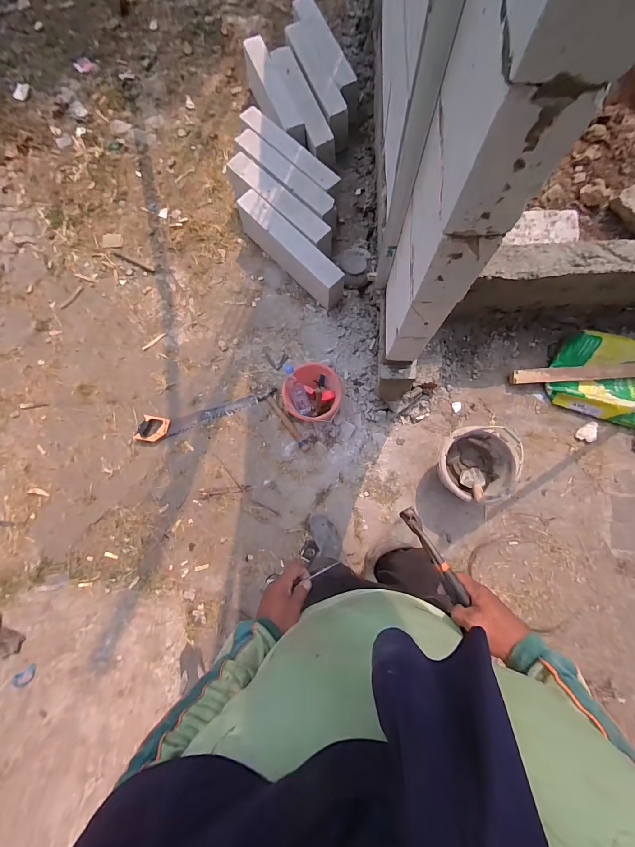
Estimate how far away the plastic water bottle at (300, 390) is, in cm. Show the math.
Edge pixels: (286, 364), (307, 416)
True span across the view ≈ 23.1 cm
Span in the image = √((307 - 286)² + (416 - 364)²) = 56 px
Focal length ≈ 330 px
Depth = focal length · true span / span in the image = 330 · 23.1 / 56 = 136.1 cm
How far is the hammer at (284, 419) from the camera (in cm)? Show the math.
Edge pixels: (264, 393), (309, 448)
True span across the view ≈ 31.4 cm
Span in the image = √((309 - 264)² + (448 - 393)²) = 71 px
Depth = focal length · true span / span in the image = 330 · 31.4 / 71 = 145.9 cm
